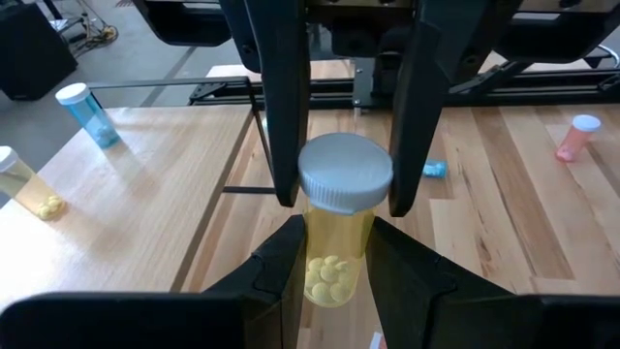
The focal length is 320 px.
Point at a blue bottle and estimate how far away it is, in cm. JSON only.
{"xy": [74, 96], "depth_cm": 28.4}
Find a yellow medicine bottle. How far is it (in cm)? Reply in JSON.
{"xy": [345, 163], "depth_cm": 9.2}
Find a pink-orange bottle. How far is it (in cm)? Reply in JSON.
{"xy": [586, 124], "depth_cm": 37.9}
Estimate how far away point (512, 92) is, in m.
0.51
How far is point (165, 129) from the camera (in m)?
0.33
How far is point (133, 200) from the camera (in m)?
0.26
